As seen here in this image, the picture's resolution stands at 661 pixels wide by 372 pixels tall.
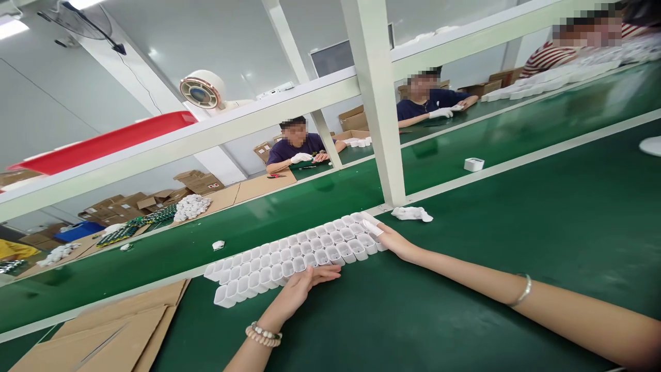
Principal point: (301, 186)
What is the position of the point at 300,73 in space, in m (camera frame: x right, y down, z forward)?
(-0.005, -0.540, 0.590)

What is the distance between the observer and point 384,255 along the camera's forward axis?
0.364 m

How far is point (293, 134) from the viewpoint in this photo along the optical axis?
105.6cm

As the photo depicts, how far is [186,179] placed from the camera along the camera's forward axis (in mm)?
3685

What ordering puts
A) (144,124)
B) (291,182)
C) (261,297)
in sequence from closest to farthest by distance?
(144,124)
(261,297)
(291,182)

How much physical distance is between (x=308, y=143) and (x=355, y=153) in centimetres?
36.5

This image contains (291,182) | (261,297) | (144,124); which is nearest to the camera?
(144,124)

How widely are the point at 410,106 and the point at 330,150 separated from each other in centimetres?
103.1

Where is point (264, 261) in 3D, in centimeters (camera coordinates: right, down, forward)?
(-9.5, 25.1, 41.7)

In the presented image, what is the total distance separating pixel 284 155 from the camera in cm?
118.5

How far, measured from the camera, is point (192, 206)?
3.133ft

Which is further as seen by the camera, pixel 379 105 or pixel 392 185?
pixel 392 185

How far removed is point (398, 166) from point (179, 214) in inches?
43.08

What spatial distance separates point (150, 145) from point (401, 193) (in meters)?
0.580

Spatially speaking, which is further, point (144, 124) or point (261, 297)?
point (261, 297)

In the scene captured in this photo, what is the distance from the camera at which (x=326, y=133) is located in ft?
2.396

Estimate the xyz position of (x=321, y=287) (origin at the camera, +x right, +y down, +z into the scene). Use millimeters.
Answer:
(41, 279, 345)

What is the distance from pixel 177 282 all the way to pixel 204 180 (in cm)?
371.6

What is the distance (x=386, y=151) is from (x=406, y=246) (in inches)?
10.16

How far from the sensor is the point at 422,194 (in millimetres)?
498

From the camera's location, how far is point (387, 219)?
0.454 meters

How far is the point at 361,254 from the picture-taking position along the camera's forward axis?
0.368 metres
